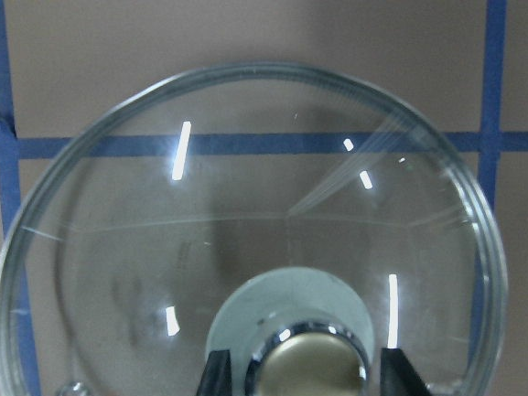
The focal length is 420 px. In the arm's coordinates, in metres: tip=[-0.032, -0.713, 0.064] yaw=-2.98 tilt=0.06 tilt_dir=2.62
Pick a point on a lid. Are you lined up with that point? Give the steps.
Lid: at (274, 214)
Going straight down, the gripper lands at: (304, 372)
Gap right in the image ≈ -0.008 m
Gap up in the image ≈ 0.053 m
Image right, in the arm's axes = (cos(yaw), sin(yaw)) = (cos(-2.98), sin(-2.98)) = (-0.987, -0.161)
Image up, in the arm's axes = (-sin(yaw), cos(yaw)) = (0.161, -0.987)
Move = gap right × image right + gap up × image up = -0.008 × (-0.987, -0.161) + 0.053 × (0.161, -0.987) = (0.016, -0.051) m
Target = tip + move = (-0.032, -0.713) + (0.016, -0.051) = (-0.016, -0.764) m
Distance to move = √(0.016² + (-0.051)²) = 0.053 m
Lined up (within 0.02 m)? 0.053 ≥ 0.02, so no
